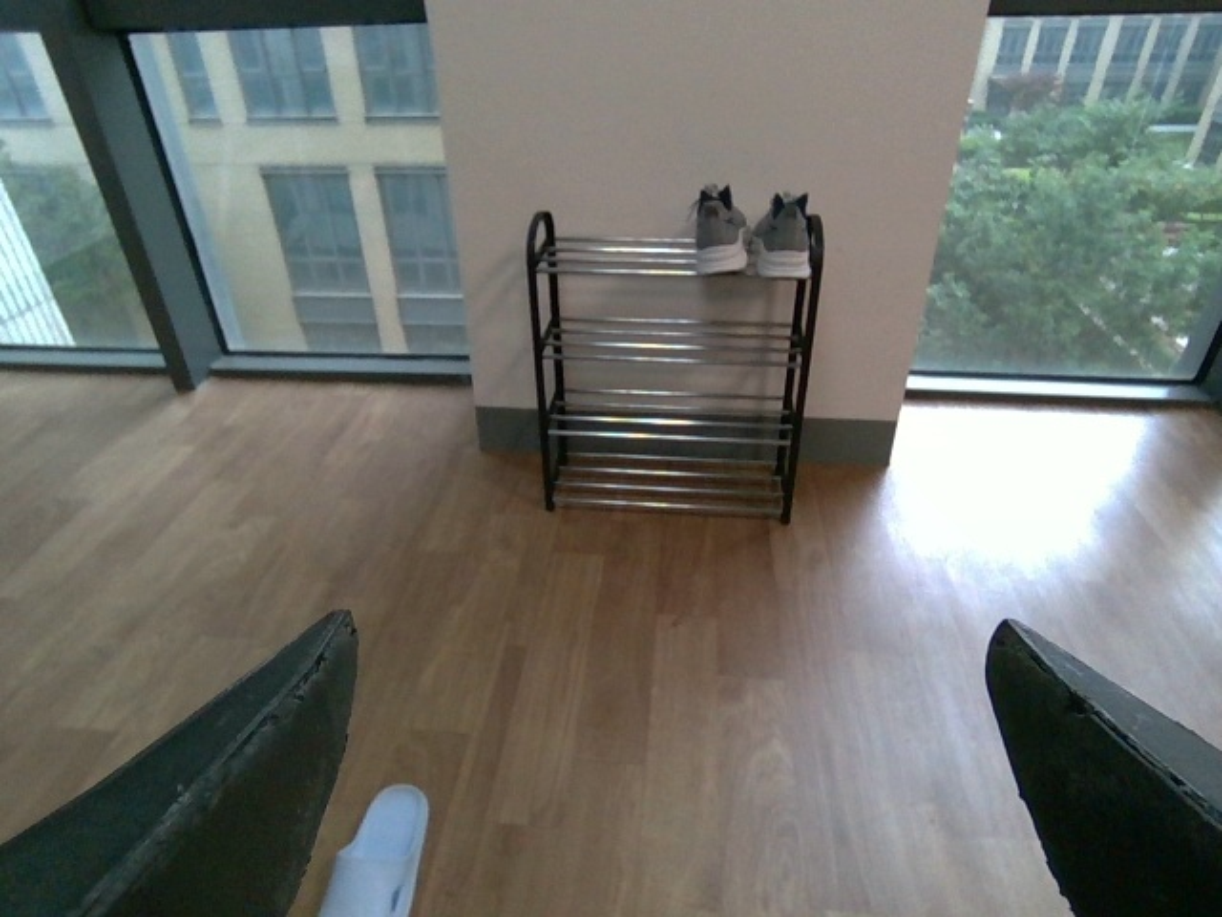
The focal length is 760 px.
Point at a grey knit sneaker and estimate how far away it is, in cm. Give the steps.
Pixel: (778, 239)
Endpoints: (779, 195), (779, 276)
Size in pixels = 276 - 195 = 81 px
Actual size ~ 13.2 cm
Depth = focal length * actual size / size in pixels = 760 * 13.2 / 81 = 123.9 cm
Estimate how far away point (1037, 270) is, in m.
1.732
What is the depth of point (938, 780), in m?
0.944
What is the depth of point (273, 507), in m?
1.428
